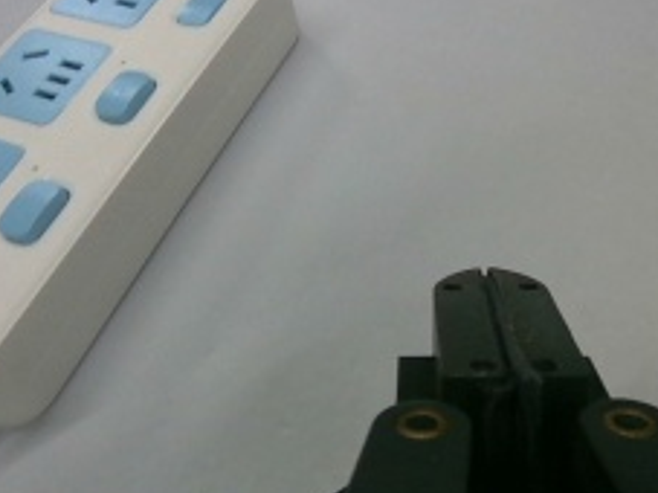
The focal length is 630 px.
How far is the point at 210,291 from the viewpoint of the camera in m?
0.190

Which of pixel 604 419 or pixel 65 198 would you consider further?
pixel 65 198

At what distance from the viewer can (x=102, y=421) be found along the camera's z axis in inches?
6.87

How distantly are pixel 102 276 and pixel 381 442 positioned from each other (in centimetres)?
13.3

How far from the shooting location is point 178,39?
20.6 centimetres

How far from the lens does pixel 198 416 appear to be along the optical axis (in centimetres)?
16.9

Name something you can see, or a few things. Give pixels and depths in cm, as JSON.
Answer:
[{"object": "strip", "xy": [39, 149], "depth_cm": 19.1}]

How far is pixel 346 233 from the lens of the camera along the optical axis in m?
0.191

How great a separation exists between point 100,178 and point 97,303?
34mm

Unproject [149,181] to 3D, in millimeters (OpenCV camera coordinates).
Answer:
(-49, -18, 189)

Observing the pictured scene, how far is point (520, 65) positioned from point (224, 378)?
142mm

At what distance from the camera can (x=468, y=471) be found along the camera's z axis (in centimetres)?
6.1

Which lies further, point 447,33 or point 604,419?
point 447,33

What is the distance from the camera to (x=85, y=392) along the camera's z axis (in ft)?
0.593

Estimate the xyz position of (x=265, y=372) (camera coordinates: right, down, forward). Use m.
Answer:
(-0.016, 0.034, 0.172)

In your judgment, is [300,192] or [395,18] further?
[395,18]

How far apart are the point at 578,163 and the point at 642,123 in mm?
27

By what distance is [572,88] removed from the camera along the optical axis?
203mm
